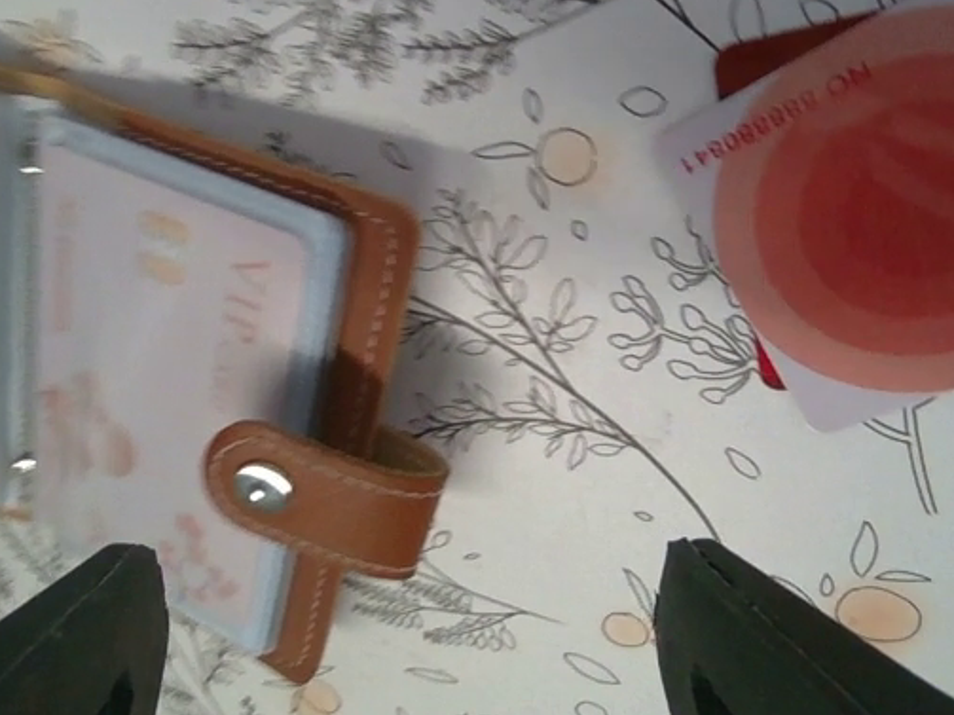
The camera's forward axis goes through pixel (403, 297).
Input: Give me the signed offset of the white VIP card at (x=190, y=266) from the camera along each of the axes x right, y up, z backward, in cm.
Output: (-3.6, 0.5, -13.6)
